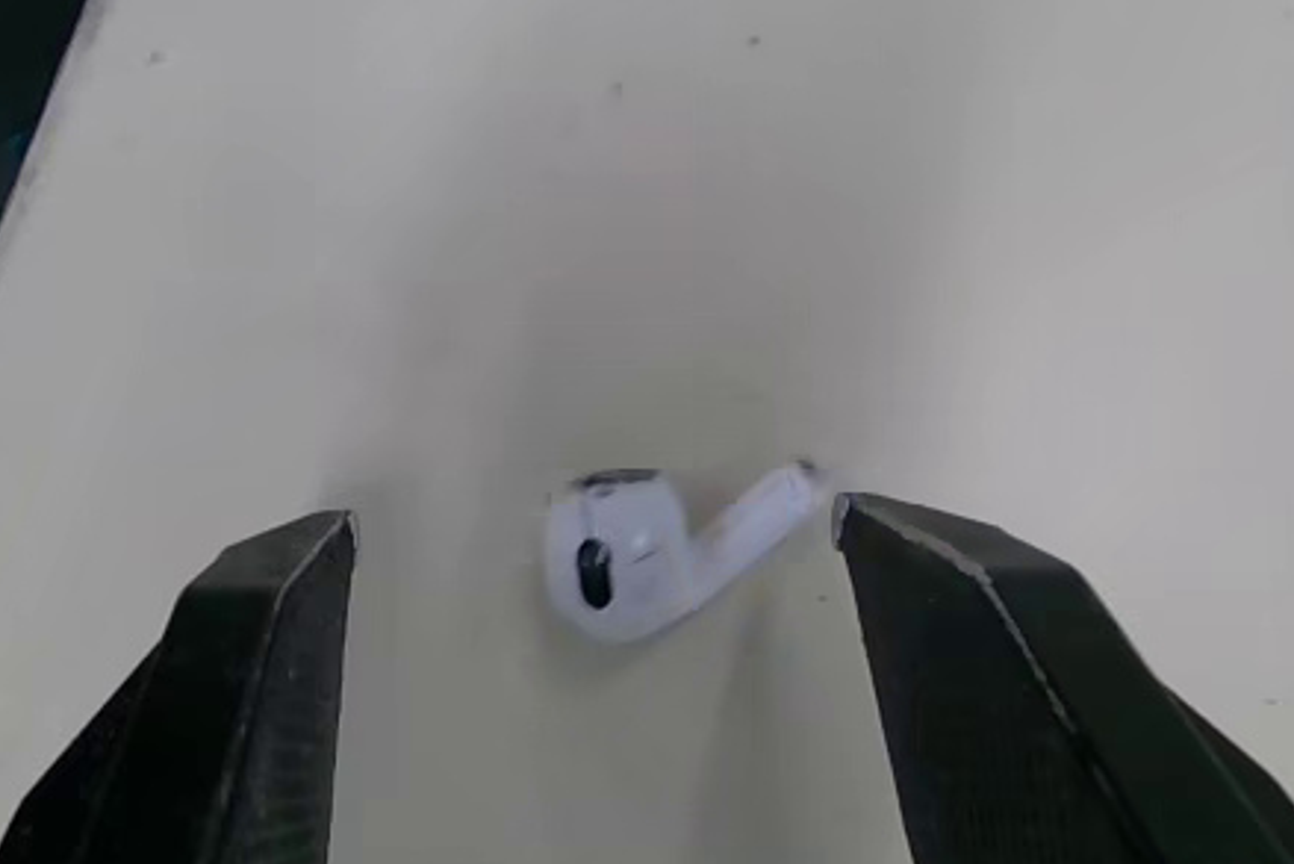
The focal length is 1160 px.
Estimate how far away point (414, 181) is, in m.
0.13
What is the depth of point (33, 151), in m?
0.13
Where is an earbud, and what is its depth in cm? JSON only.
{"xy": [655, 549], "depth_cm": 12.6}
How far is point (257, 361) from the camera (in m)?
0.13
